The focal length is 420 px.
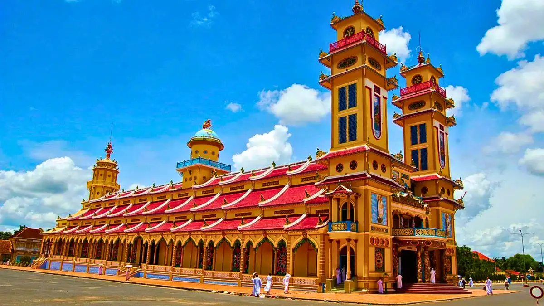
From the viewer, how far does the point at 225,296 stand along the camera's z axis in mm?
23906

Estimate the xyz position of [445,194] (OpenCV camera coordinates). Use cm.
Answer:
(1656, 393, 3959)

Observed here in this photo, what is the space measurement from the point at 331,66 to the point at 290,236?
14.7 meters

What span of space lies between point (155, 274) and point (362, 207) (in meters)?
23.2

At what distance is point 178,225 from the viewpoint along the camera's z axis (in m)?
44.4

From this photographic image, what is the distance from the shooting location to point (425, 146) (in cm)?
4038

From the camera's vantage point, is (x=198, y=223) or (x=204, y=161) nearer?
(x=198, y=223)

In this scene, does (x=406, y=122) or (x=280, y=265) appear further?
(x=406, y=122)

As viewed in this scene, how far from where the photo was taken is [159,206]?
52406mm

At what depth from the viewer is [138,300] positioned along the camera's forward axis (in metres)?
18.0

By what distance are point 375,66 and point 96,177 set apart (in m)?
58.2

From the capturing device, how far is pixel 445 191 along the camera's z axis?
3956 centimetres

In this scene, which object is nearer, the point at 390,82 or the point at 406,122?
the point at 390,82

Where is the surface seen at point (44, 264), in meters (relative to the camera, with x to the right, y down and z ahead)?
(-31.99, 15.66, 58.38)

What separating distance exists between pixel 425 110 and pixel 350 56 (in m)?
11.5

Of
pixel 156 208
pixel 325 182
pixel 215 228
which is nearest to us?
pixel 325 182

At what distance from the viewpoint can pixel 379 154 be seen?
31.0m

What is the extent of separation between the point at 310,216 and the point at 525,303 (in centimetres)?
1579

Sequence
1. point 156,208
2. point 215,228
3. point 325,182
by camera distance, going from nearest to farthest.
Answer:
point 325,182 < point 215,228 < point 156,208

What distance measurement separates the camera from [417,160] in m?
40.7

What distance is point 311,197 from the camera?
3425cm

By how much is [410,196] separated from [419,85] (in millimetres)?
13336

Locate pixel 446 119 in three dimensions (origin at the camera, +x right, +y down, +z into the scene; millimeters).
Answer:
(17954, -3455, 42812)
